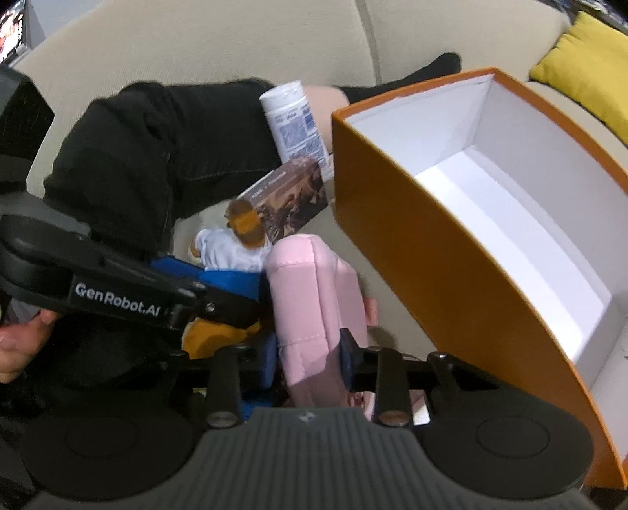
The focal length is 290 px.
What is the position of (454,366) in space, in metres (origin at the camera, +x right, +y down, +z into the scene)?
(0.044, 0.030, 0.076)

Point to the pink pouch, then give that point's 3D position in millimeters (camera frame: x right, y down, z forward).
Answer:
(314,297), at (2, 15, 138)

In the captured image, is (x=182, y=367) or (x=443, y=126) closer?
(x=182, y=367)

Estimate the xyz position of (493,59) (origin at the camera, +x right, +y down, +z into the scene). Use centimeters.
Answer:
(37.3, -41.7, 38.8)

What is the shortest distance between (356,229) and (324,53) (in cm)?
26.0

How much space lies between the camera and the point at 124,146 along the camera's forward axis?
188 millimetres

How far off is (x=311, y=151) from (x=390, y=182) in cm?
13.2

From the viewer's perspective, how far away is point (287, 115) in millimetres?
232

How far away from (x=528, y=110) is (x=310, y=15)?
11.23 inches

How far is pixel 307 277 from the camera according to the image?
0.142 meters

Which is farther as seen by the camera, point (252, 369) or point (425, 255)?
point (425, 255)

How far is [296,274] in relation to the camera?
142 mm

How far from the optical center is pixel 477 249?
0.403 ft

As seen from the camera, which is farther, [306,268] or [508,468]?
[306,268]

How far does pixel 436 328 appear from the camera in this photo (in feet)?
0.647

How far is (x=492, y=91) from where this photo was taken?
0.718 ft

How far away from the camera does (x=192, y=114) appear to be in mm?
224

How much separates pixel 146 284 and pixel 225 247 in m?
0.092
